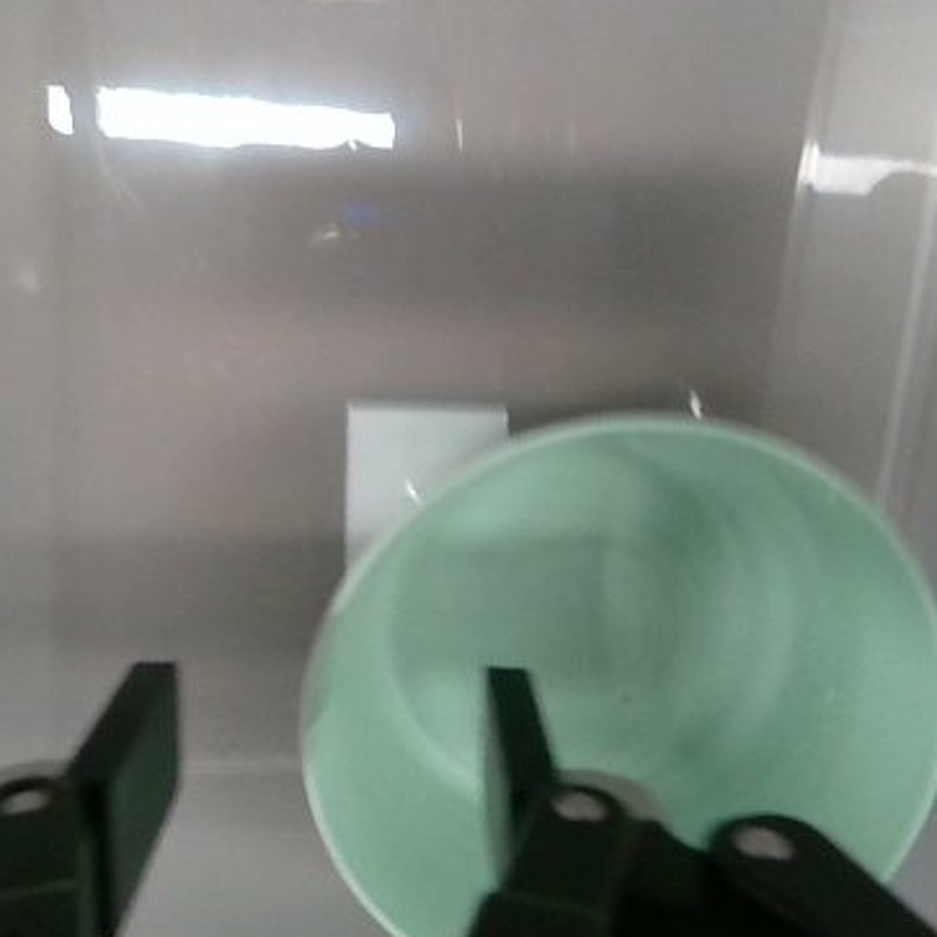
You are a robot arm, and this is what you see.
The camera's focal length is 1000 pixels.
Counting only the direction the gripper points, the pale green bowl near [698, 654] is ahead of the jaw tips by 2.8 inches.
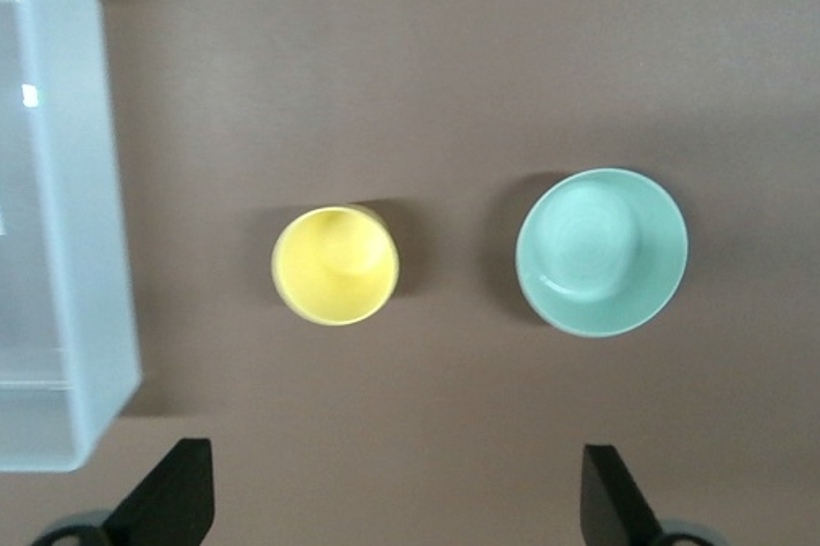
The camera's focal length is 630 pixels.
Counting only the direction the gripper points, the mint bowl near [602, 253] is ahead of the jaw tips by 12.6 inches.
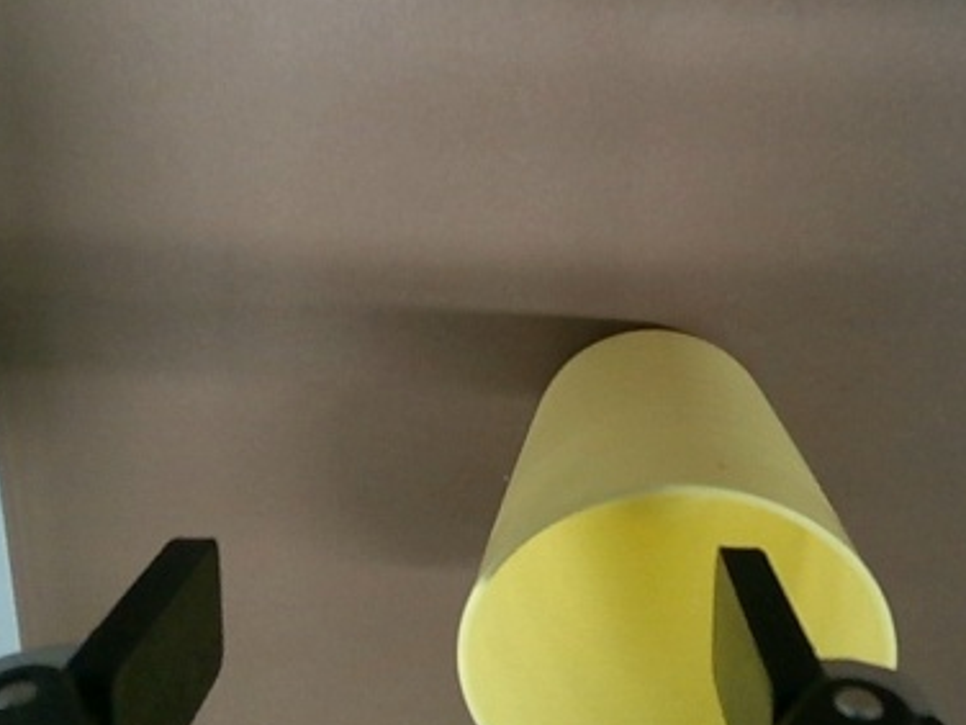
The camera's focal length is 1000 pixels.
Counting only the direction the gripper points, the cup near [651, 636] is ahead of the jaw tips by 2.3 inches.
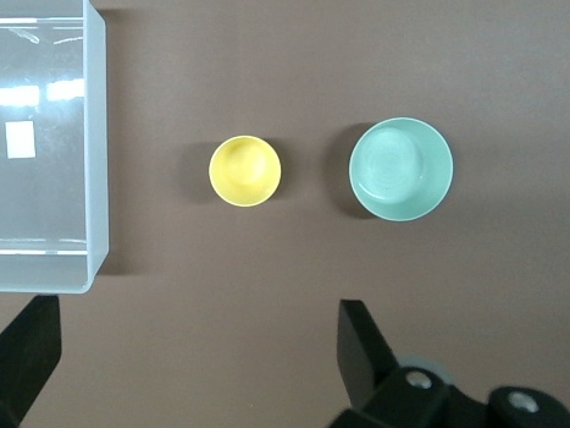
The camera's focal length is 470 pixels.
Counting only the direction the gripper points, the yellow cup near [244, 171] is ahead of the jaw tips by 16.7 inches.
